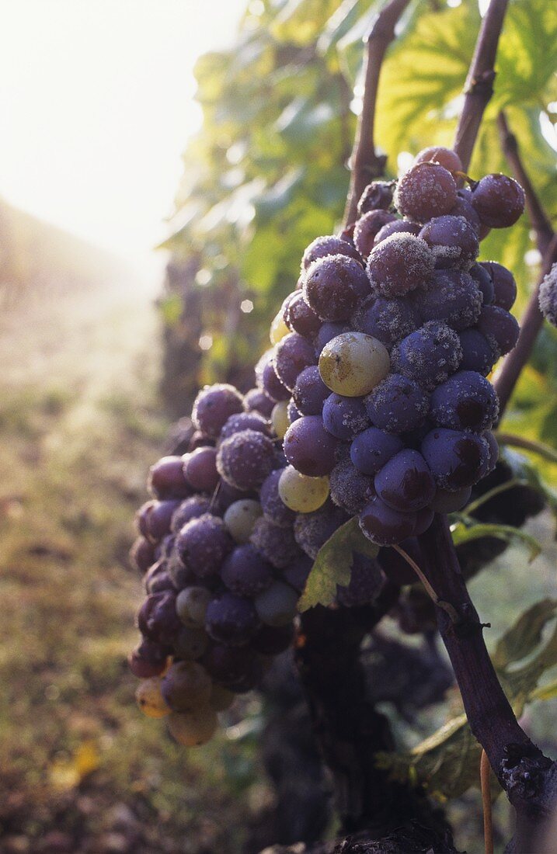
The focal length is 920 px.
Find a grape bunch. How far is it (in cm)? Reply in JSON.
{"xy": [394, 353], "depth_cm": 20.8}
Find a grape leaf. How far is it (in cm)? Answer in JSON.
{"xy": [335, 564], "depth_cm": 22.5}
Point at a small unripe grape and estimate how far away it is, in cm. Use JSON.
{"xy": [353, 364], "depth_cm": 20.3}
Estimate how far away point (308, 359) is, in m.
0.222
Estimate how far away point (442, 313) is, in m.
0.210
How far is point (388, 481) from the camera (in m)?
0.200
